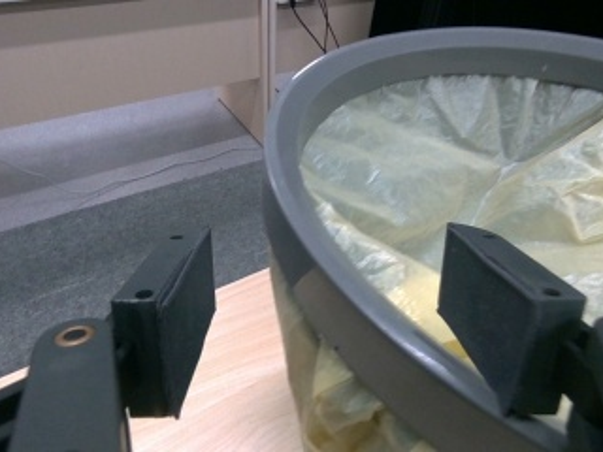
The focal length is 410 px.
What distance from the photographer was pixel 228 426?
1.153 ft

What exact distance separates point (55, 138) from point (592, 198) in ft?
6.856

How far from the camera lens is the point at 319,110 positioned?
0.647 ft

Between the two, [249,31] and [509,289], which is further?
[249,31]

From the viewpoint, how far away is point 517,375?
0.236ft

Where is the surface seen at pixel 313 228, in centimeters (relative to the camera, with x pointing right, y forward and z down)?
(0.3, 10.7, 0.1)

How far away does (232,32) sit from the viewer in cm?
147.1

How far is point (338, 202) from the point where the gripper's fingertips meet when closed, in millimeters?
81

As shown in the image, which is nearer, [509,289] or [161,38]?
[509,289]

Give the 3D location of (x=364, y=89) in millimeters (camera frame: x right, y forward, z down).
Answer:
(34, 221, -74)

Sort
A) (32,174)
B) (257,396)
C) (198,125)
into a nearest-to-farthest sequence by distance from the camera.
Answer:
(257,396) < (32,174) < (198,125)

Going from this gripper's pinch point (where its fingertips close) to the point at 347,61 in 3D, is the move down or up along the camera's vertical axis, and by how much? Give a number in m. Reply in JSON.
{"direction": "up", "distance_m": 0.093}

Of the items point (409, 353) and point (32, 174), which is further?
point (32, 174)

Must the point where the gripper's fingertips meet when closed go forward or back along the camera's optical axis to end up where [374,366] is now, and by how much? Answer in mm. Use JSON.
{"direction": "back", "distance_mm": 24}

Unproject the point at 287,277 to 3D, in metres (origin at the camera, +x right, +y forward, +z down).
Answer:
(-0.004, 0.116, 0.015)

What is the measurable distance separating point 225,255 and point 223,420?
1.014 m

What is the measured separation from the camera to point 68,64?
4.124 feet

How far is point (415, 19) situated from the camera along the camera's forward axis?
1389 mm

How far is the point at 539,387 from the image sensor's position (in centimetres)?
7.1

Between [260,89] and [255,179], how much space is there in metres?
0.379

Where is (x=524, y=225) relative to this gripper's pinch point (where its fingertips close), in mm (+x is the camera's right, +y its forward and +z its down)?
(111, 106, -8)

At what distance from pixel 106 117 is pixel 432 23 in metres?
1.533

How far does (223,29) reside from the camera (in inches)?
56.87

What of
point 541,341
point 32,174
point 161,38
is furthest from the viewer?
point 32,174

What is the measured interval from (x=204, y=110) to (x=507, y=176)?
202.1cm

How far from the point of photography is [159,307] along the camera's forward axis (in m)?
0.070

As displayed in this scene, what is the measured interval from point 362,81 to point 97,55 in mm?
1347
